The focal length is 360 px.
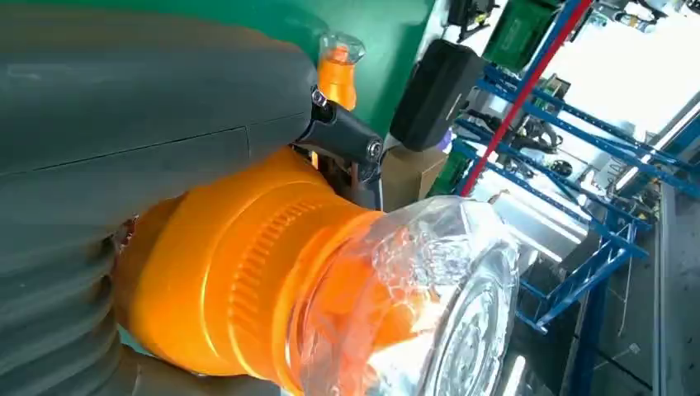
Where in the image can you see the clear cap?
[430,306]

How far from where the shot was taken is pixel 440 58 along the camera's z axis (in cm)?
79.8

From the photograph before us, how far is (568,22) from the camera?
6.292 feet

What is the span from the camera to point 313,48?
498 mm
